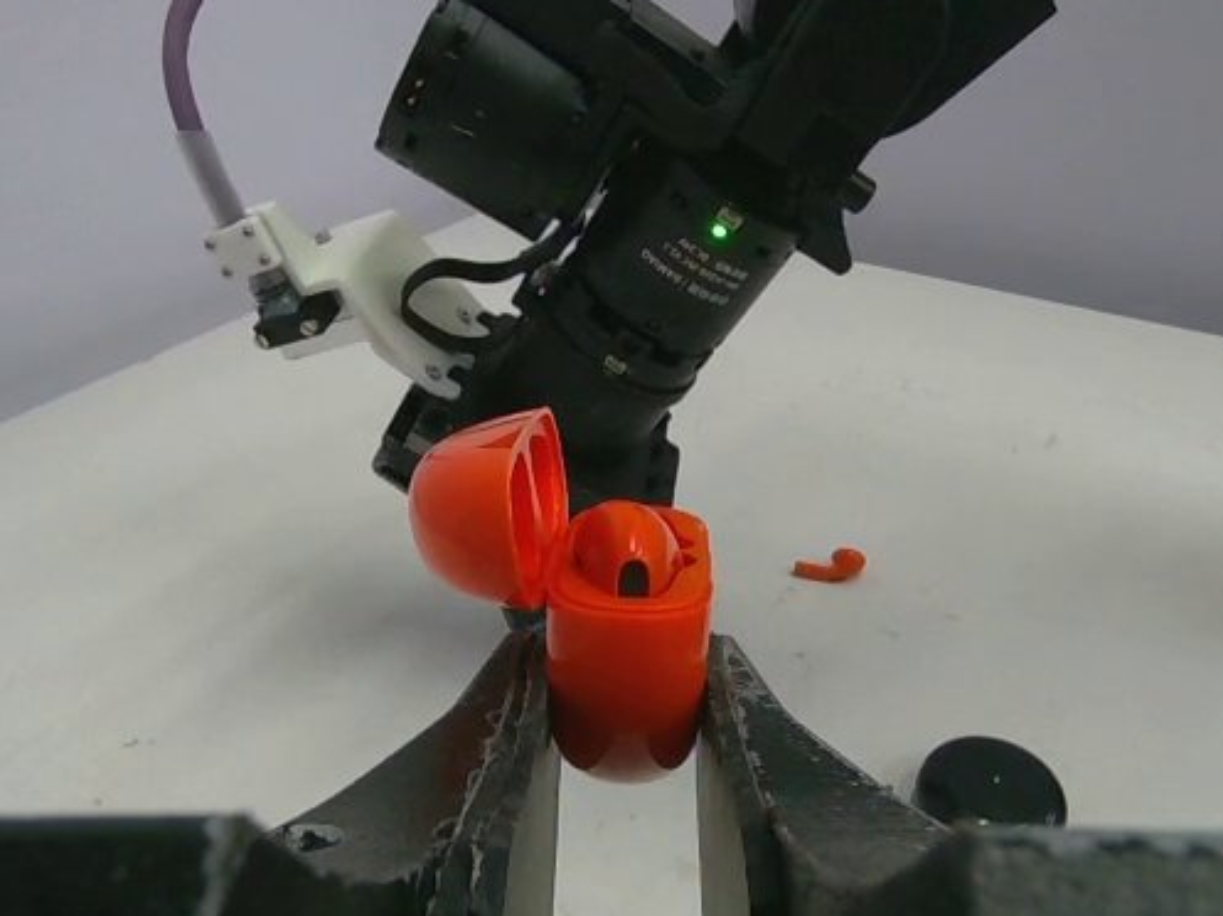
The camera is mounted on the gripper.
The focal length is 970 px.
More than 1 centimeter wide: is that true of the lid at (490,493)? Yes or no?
yes
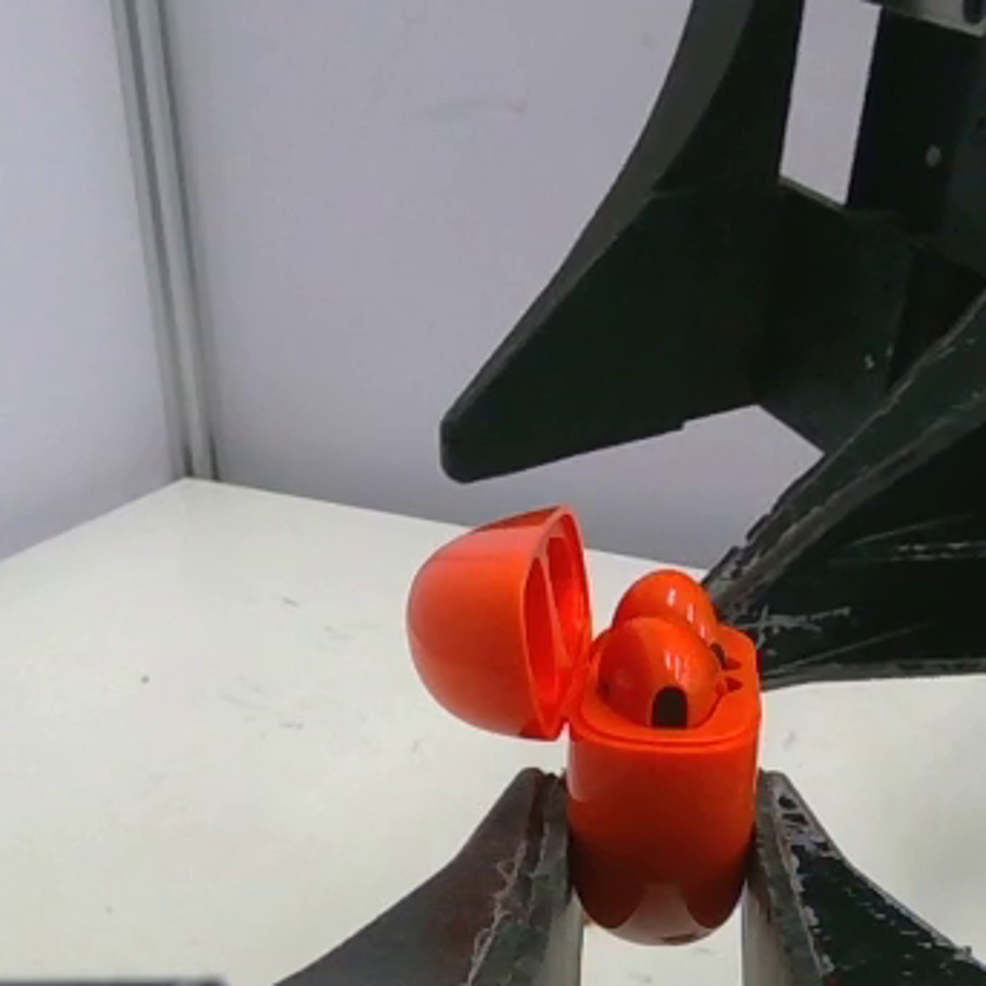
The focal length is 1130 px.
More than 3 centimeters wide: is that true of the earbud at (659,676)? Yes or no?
no
